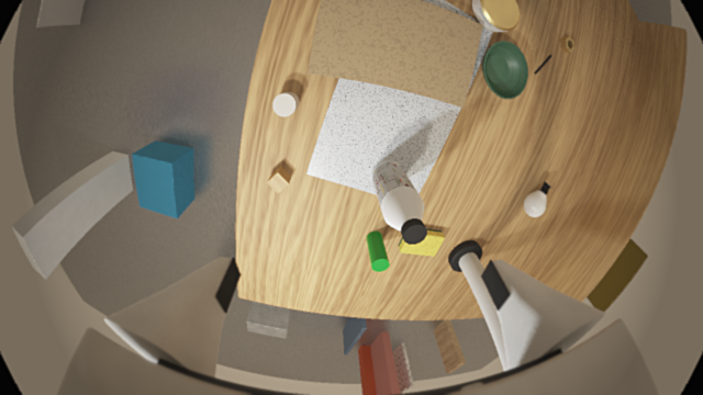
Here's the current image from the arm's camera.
What's the distance to the block at 279,180 from the camera position (cm)? Return JSON.
Answer: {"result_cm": 38.4}
Range to the can at 497,14 (cm)? Return JSON.
Answer: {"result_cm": 25.1}
How far is the fingertip position from the box at 397,46 (cm)? Return JSON.
Answer: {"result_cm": 32.1}
Which direction and how far sideways to align the fingertips with the bowl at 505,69 (cm)? Return JSON. Use signs: + is right.
Answer: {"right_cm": 27.6}
to point at the can at 497,14 how must the gripper move in left right and up down
In cm, please. Return JSON. Count right and down as positive.
Answer: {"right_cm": 23.0, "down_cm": -19.2}
